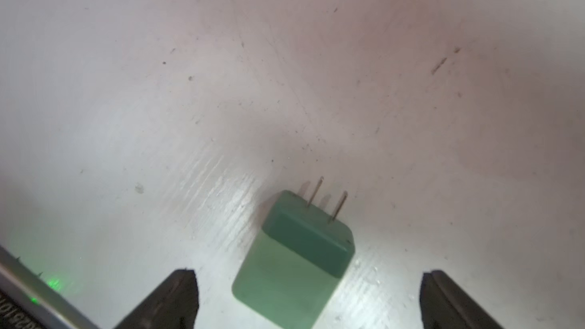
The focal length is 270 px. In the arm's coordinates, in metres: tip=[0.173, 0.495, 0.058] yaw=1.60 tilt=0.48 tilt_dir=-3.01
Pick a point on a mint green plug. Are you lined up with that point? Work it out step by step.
Mint green plug: at (296, 264)
Where the gripper would land: (319, 262)
Gap right in the picture ≈ -0.010 m
Gap up in the picture ≈ -0.002 m
Picture right, in the arm's axes = (cos(yaw), sin(yaw)) = (cos(1.60), sin(1.60)) = (-0.029, 1.000)
Picture up, in the arm's axes = (-sin(yaw), cos(yaw)) = (-1.000, -0.029)
Move = gap right × picture right + gap up × picture up = -0.010 × (-0.029, 1.000) + (-0.002) × (-1.000, -0.029) = (0.002, -0.010) m
Goal = tip + move = (0.173, 0.495) + (0.002, -0.010) = (0.175, 0.485) m
Length of the move = √(0.002² + (-0.010)²) = 0.010 m
Lined up (within 0.02 m)? 0.010 < 0.02, so yes
